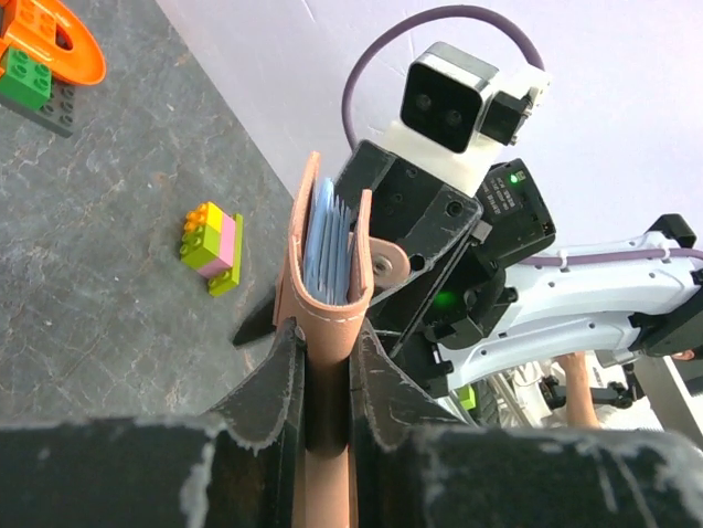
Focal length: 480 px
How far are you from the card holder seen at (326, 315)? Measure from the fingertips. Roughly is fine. about 5 centimetres
